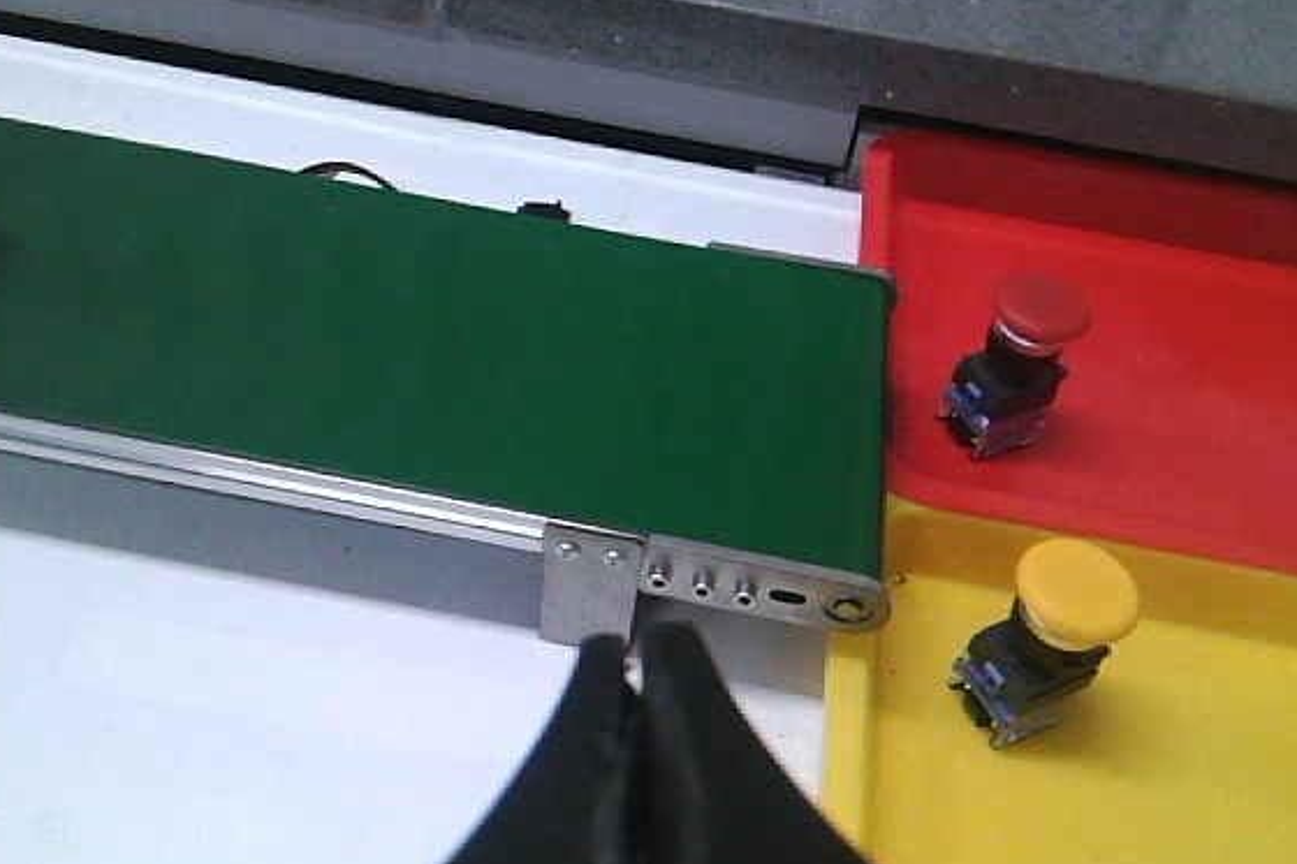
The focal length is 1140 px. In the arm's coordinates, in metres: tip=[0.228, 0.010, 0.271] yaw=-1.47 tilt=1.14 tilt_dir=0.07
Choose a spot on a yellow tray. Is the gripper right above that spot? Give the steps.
Yellow tray: at (1180, 839)
Going straight down, the gripper lands: below the picture
Offset right in the picture ≈ 0.192 m
Offset up in the picture ≈ 0.107 m
Picture right, in the arm's axes = (cos(yaw), sin(yaw)) = (cos(-1.47), sin(-1.47)) = (0.101, -0.995)
Picture up, in the arm's axes = (-sin(yaw), cos(yaw)) = (0.995, 0.101)
Move = offset right * picture right + offset up * picture up = 0.192 * (0.101, -0.995) + 0.107 * (0.995, 0.101) = (0.126, -0.180) m
Goal = tip + move = (0.228, 0.010) + (0.126, -0.180) = (0.354, -0.170) m
Distance to move = sqrt(0.126^2 + (-0.180)^2) = 0.220 m
Lined up (within 0.02 m)? 0.220 >= 0.02, so no
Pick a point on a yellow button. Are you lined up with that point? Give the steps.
Yellow button: at (1078, 591)
Going straight down, the gripper lands: below the picture
Offset right in the picture ≈ 0.145 m
Offset up in the picture ≈ 0.149 m
Picture right, in the arm's axes = (cos(yaw), sin(yaw)) = (cos(-1.47), sin(-1.47)) = (0.101, -0.995)
Picture up, in the arm's axes = (-sin(yaw), cos(yaw)) = (0.995, 0.101)
Move = offset right * picture right + offset up * picture up = 0.145 * (0.101, -0.995) + 0.149 * (0.995, 0.101) = (0.163, -0.129) m
Goal = tip + move = (0.228, 0.010) + (0.163, -0.129) = (0.391, -0.119) m
Distance to move = sqrt(0.163^2 + (-0.129)^2) = 0.208 m
Lined up (within 0.02 m)? 0.208 >= 0.02, so no
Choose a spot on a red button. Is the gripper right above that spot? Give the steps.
Red button: at (1041, 306)
Going straight down, the gripper lands: below the picture
Offset right in the picture ≈ 0.166 m
Offset up in the picture ≈ 0.281 m
Picture right, in the arm's axes = (cos(yaw), sin(yaw)) = (cos(-1.47), sin(-1.47)) = (0.101, -0.995)
Picture up, in the arm's axes = (-sin(yaw), cos(yaw)) = (0.995, 0.101)
Move = offset right * picture right + offset up * picture up = 0.166 * (0.101, -0.995) + 0.281 * (0.995, 0.101) = (0.296, -0.137) m
Goal = tip + move = (0.228, 0.010) + (0.296, -0.137) = (0.524, -0.127) m
Distance to move = sqrt(0.296^2 + (-0.137)^2) = 0.326 m
Lined up (within 0.02 m)? 0.326 >= 0.02, so no
